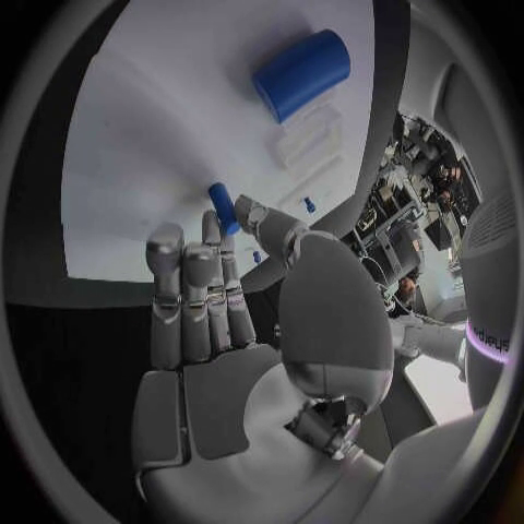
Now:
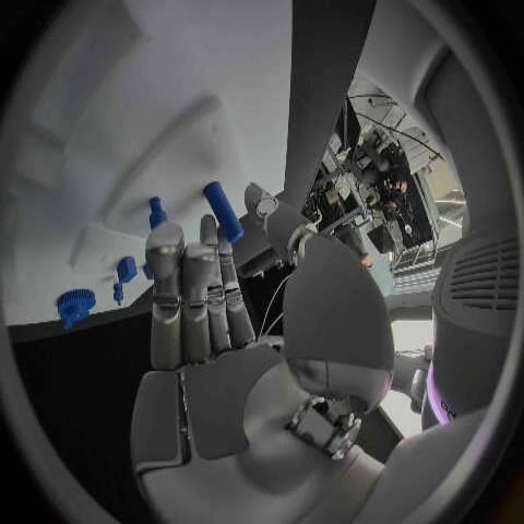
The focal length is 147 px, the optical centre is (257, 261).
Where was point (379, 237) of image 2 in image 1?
[436, 232]
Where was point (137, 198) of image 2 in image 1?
[300, 194]
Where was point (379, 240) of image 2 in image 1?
[436, 236]
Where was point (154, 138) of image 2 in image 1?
[317, 168]
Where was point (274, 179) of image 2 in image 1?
[351, 186]
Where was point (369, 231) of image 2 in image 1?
[426, 227]
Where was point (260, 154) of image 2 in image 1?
[348, 174]
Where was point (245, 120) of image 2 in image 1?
[346, 160]
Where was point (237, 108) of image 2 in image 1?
[345, 156]
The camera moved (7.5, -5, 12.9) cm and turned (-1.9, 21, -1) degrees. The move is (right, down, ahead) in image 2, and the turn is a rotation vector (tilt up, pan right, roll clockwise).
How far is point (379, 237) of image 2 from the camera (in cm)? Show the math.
In image 1: (436, 232)
Lens distortion: too large to triangulate
Depth by eye: about 226.9 cm
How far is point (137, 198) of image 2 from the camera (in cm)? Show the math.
In image 1: (300, 194)
Lens distortion: too large to triangulate
Depth by eye: about 8.1 cm
